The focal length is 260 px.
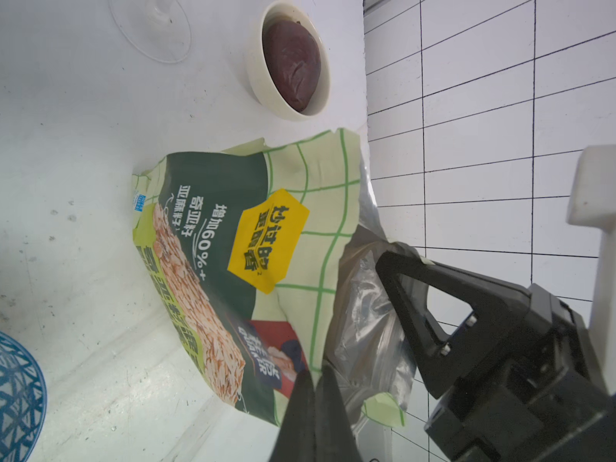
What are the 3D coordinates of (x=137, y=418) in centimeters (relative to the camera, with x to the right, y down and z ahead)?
(-15.6, 16.0, 23.1)

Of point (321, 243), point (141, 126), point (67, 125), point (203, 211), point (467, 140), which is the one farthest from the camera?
point (467, 140)

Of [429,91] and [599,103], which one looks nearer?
[599,103]

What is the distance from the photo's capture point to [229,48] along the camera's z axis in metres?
0.291

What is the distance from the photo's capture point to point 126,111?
0.218 metres

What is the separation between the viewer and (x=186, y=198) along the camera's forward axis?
5.03 inches

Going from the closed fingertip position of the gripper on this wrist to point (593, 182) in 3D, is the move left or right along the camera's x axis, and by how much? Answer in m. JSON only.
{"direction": "right", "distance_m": 0.112}

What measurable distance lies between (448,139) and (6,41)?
55.5 cm

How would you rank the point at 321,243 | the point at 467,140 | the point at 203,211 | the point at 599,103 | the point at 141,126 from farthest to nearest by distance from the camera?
the point at 467,140 → the point at 599,103 → the point at 141,126 → the point at 203,211 → the point at 321,243

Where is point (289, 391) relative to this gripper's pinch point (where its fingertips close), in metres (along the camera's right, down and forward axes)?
(-0.004, 0.006, 0.001)

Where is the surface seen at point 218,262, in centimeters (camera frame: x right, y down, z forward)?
(-3.9, 1.3, 11.2)

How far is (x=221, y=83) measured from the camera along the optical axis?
0.284 m

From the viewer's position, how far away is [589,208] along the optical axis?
102mm

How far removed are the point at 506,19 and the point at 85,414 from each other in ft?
2.265

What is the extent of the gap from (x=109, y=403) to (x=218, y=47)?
34.0 cm

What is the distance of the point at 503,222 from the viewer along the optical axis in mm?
442

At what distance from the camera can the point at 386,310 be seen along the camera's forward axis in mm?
145

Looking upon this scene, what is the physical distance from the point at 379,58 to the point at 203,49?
15.85 inches

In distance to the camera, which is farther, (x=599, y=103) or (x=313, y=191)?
(x=599, y=103)

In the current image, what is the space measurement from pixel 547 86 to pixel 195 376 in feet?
1.950

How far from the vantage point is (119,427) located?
22.1 centimetres

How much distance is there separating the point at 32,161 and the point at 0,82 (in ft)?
0.159

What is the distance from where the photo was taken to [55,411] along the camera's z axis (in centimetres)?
19.0

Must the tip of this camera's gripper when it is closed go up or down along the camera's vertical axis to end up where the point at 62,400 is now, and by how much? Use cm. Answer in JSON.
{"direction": "down", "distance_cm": 7.1}

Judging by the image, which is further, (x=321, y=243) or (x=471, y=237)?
(x=471, y=237)

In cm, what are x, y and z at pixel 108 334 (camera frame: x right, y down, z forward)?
(-16.9, 8.2, 21.3)

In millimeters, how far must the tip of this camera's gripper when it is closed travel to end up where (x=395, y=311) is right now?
75
